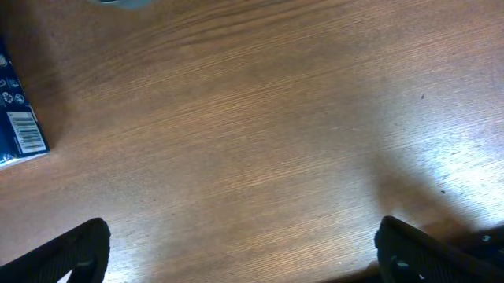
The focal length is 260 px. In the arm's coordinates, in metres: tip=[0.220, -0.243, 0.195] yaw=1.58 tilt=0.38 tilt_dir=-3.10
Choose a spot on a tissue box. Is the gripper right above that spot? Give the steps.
Tissue box: at (24, 144)
Spot straight below the gripper: (254, 157)
Gap right in the picture ≈ -0.243 m
Gap up in the picture ≈ 0.017 m
Picture right, in the arm's axes = (cos(yaw), sin(yaw)) = (cos(1.58), sin(1.58)) = (-0.009, 1.000)
Picture up, in the arm's axes = (-sin(yaw), cos(yaw)) = (-1.000, -0.009)
Move = gap right × picture right + gap up × picture up = -0.243 × (-0.009, 1.000) + 0.017 × (-1.000, -0.009) = (-0.015, -0.243) m
Target = tip + move = (0.220, -0.243) + (-0.015, -0.243) = (0.205, -0.486) m
Distance to move = √((-0.015)² + (-0.243)²) = 0.243 m
Lined up (within 0.02 m)? 0.243 ≥ 0.02, so no
